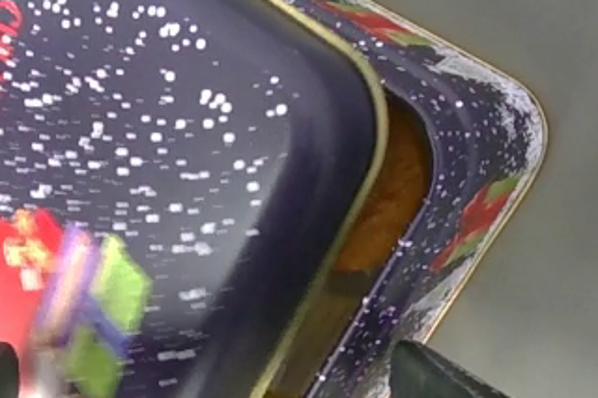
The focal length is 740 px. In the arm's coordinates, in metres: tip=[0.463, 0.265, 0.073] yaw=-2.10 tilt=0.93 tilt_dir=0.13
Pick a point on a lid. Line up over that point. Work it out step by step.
Lid: at (122, 150)
Spot straight below the gripper: (202, 357)
Offset right in the picture: about -0.003 m
Offset up in the picture: about 0.042 m
Picture right, in the arm's axes = (cos(yaw), sin(yaw)) = (cos(-2.10), sin(-2.10)) = (-0.505, -0.863)
Picture up, in the arm's axes = (-sin(yaw), cos(yaw)) = (0.863, -0.505)
Move = offset right * picture right + offset up * picture up = -0.003 * (-0.505, -0.863) + 0.042 * (0.863, -0.505) = (0.038, -0.019) m
Target = tip + move = (0.463, 0.265) + (0.038, -0.019) = (0.501, 0.246) m
Distance to move = sqrt(0.038^2 + (-0.019)^2) = 0.042 m
Lined up before the move (within 0.02 m)? 0.042 >= 0.02, so no
